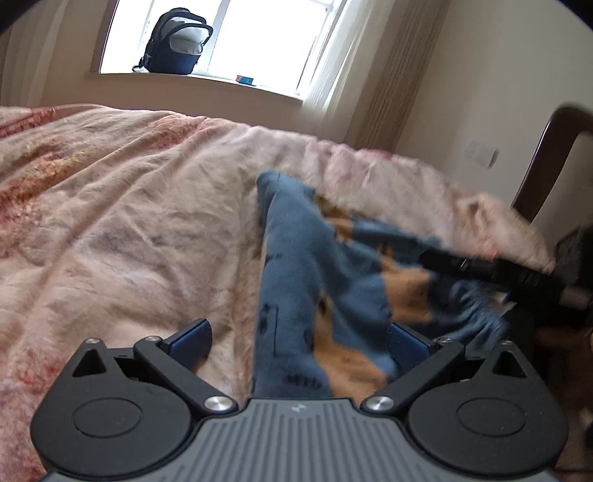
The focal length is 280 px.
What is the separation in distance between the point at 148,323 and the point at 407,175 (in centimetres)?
42.6

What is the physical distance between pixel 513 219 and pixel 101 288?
29.10 inches

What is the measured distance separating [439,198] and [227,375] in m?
0.416

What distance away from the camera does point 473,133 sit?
102.3 cm

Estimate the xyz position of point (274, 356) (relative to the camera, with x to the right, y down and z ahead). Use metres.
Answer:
(-0.011, 0.043, 0.113)

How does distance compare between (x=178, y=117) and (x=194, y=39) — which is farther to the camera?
(x=194, y=39)

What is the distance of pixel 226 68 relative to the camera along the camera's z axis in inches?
66.47

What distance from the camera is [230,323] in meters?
0.147

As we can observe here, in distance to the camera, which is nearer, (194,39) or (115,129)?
(115,129)

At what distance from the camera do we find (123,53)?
109.9 cm

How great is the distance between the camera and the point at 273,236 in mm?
165

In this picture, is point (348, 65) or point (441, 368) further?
point (348, 65)

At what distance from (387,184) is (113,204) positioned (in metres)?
0.344

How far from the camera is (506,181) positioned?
34.38 inches

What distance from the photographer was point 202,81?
3.997 ft

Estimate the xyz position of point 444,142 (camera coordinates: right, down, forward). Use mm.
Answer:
(751, -591, 1200)

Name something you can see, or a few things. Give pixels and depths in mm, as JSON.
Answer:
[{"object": "dark backpack", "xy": [174, 41], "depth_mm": 1054}, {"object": "pink bedspread", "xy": [130, 208], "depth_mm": 185}]

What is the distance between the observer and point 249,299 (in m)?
0.166
